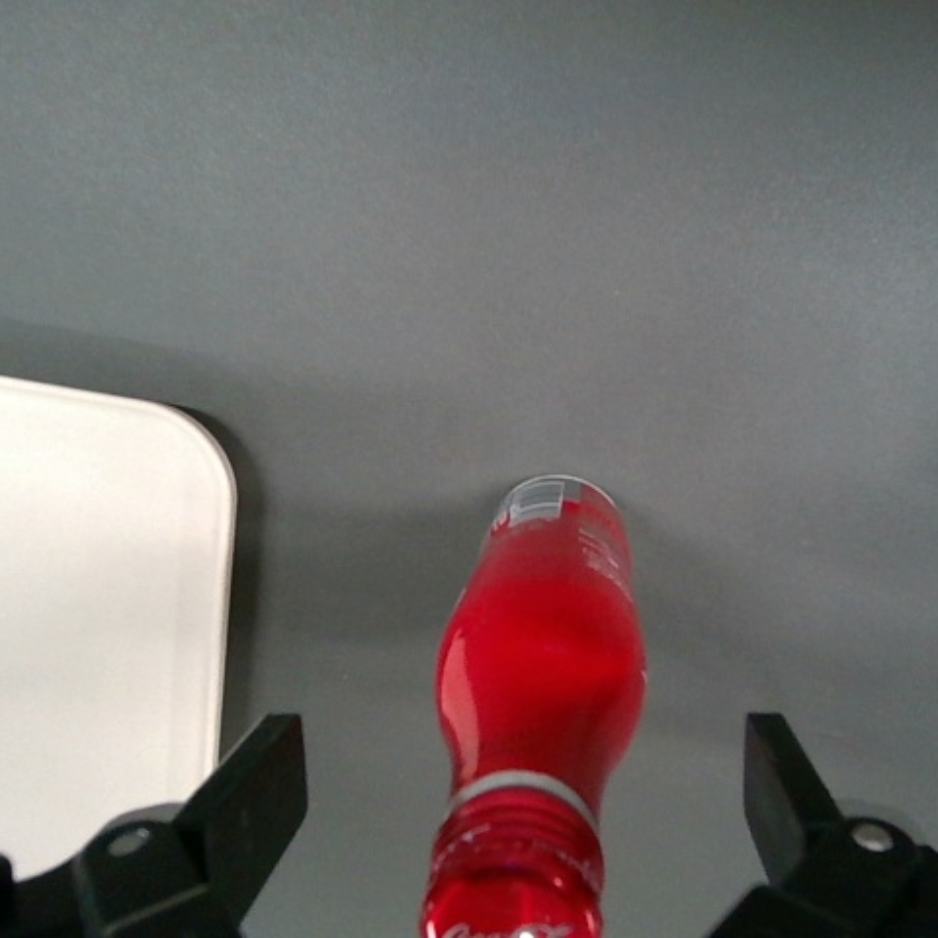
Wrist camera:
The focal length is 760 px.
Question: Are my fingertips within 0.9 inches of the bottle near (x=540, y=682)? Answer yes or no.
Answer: yes

